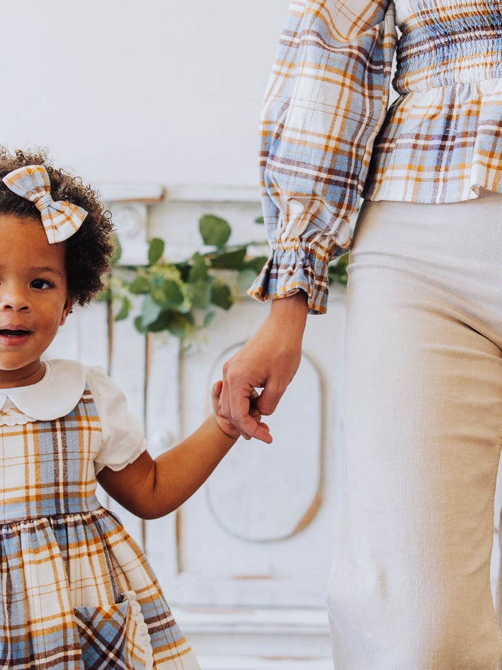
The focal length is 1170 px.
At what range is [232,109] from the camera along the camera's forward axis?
8.50 feet

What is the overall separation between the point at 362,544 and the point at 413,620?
0.09 metres

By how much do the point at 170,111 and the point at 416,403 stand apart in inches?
62.8

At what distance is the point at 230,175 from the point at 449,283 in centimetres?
151

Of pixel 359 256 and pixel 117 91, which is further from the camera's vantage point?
pixel 117 91

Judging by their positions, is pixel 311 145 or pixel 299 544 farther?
pixel 299 544

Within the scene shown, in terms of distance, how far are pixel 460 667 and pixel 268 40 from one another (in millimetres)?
1770

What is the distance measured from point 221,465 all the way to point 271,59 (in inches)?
37.3

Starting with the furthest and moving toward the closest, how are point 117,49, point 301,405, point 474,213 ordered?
point 117,49, point 301,405, point 474,213

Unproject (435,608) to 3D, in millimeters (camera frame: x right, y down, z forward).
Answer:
(172, 253, 1106)

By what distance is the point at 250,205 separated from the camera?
218 centimetres

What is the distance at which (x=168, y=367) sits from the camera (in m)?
2.18

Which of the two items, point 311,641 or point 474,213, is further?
point 311,641

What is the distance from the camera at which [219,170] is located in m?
2.61

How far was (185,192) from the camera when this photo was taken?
7.12 ft

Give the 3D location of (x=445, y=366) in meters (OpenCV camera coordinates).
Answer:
(0.19, 0.03, 1.15)

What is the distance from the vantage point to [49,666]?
1.21 m

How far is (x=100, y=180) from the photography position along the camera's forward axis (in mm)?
2604

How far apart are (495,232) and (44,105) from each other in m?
1.70

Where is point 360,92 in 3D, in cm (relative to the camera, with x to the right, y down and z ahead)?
(12, -26, 124)

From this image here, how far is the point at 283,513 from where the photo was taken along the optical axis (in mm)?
2189

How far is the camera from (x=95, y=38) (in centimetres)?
258

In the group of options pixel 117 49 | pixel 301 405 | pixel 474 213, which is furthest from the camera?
pixel 117 49
